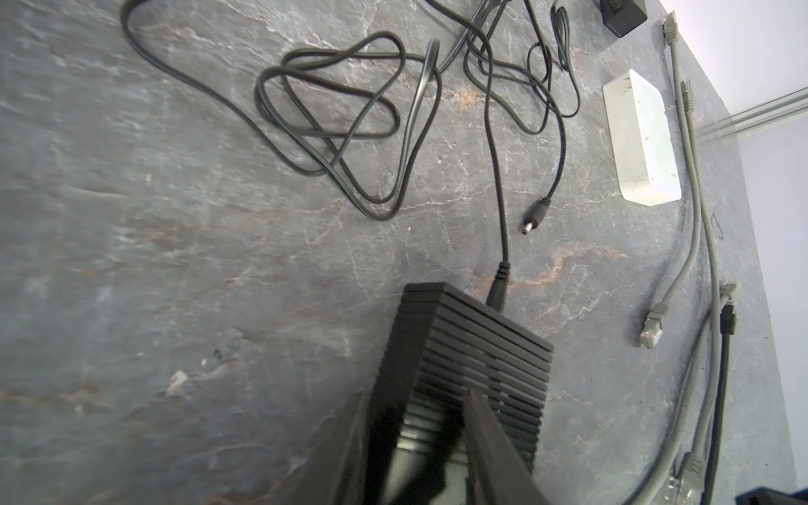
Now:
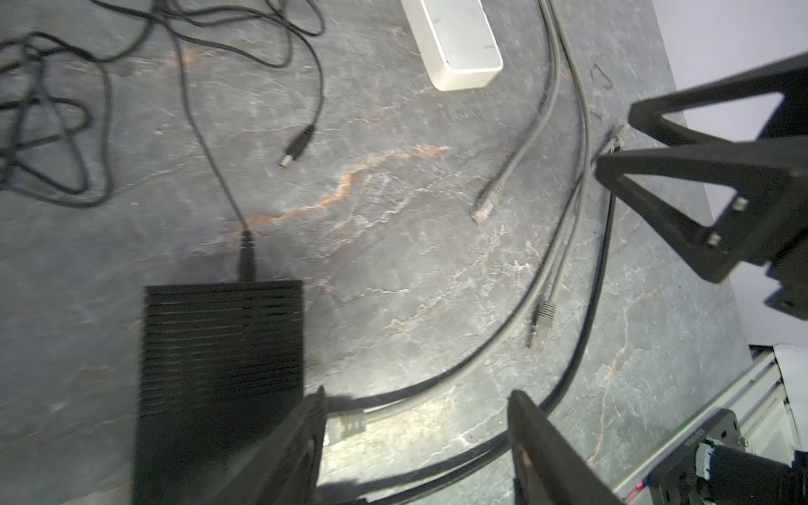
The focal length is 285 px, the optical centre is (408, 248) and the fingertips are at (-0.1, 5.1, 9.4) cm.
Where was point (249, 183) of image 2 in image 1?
[493, 239]
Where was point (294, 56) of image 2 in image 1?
[544, 128]
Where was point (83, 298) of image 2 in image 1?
[348, 324]
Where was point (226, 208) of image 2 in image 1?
[475, 260]
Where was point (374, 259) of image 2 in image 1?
[570, 357]
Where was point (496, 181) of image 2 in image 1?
[663, 305]
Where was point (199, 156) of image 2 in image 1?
[463, 197]
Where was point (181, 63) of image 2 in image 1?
[465, 101]
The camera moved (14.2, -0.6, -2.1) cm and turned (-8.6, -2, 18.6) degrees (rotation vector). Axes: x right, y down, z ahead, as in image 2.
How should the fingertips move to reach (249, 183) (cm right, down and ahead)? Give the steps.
Match in image 1: (493, 239)
Lens distortion: small
Corrected for the turn = (493, 239) rotated by (8.6, 2, -18.6) degrees = (491, 167)
Shift in x = 491 - 249 = 242 px
Pixels from centre = 491 - 408 = 83 px
Depth = (focal length * move right - pixels from centre * move ahead) / shift = (285 * 14.2 - 83 * (-2.1)) / 242 = (4047 - (-174.3)) / 242 = 4221.3 / 242 = 17.4 cm
Right of the camera ≈ -9.7 cm
Down from the camera ≈ -3.7 cm
From the fingertips = (right, down, depth) - fingertips = (-9.7, -3.7, 17.4) - (-0.1, 5.1, 9.4) = (-9.6, -8.8, 8.0) cm
Would the fingertips close on that exact spot? no
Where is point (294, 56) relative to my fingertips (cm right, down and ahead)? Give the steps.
Match in image 1: (544, 128)
Lens distortion: small
Corrected for the turn = (544, 128) rotated by (8.6, 2, -18.6) degrees = (512, 27)
Shift in x = 512 - 294 = 218 px
Pixels from centre = 512 - 408 = 104 px
Depth = (focal length * move right - pixels from centre * move ahead) / shift = (285 * 14.2 - 104 * (-2.1)) / 218 = (4047 - (-218.4)) / 218 = 4265.4 / 218 = 19.6 cm
Right of the camera ≈ -7.9 cm
Down from the camera ≈ -12.4 cm
From the fingertips = (right, down, depth) - fingertips = (-7.9, -12.4, 19.6) - (-0.1, 5.1, 9.4) = (-7.8, -17.5, 10.2) cm
Would the fingertips close on that exact spot? no
